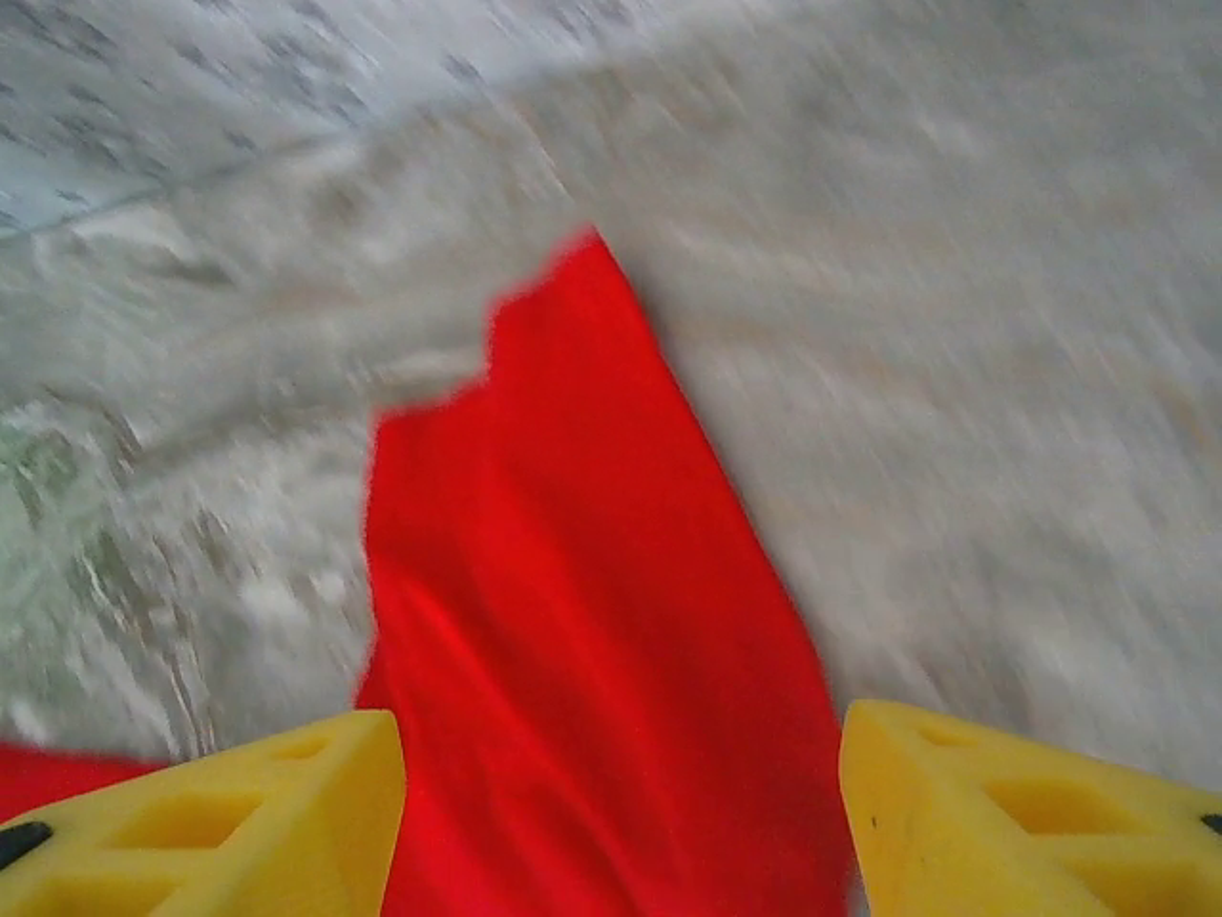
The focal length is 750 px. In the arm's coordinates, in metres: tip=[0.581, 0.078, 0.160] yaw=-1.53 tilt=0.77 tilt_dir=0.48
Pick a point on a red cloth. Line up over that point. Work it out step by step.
Red cloth: at (596, 663)
Going straight down, the gripper lands at: (798, 682)
Error right in the image ≈ -0.059 m
Error up in the image ≈ 0.005 m
Image right, in the arm's axes = (cos(yaw), sin(yaw)) = (cos(-1.53), sin(-1.53)) = (0.041, -0.999)
Image up, in the arm's axes = (-sin(yaw), cos(yaw)) = (0.999, 0.041)
Move = error right * image right + error up * image up = -0.059 * (0.041, -0.999) + 0.005 * (0.999, 0.041) = (0.003, 0.059) m
New position = tip + move = (0.581, 0.078) + (0.003, 0.059) = (0.584, 0.137) m
Distance to move = sqrt(0.003^2 + 0.059^2) = 0.059 m
Lined up before the move (within 0.02 m)? 0.059 >= 0.02, so no
